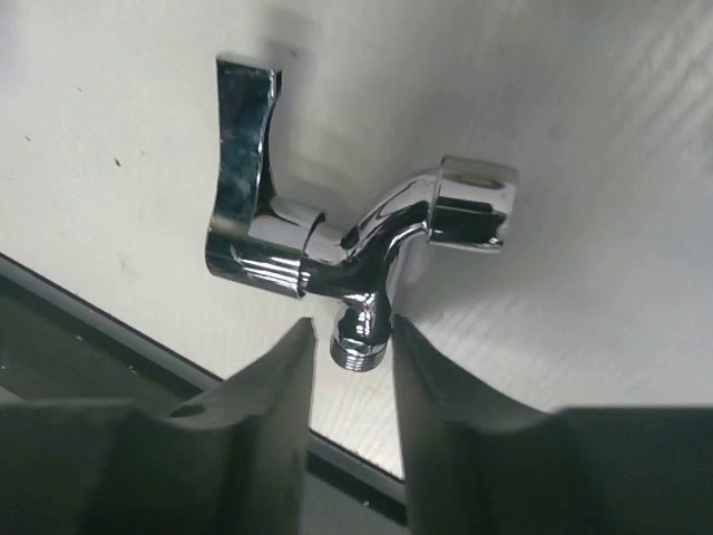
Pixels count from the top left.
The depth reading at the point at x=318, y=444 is 22.2 cm.
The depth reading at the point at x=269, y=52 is 11.9 cm.
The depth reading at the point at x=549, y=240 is 11.8 cm.
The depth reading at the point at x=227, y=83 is 11.0 cm.
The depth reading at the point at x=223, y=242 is 13.0 cm.
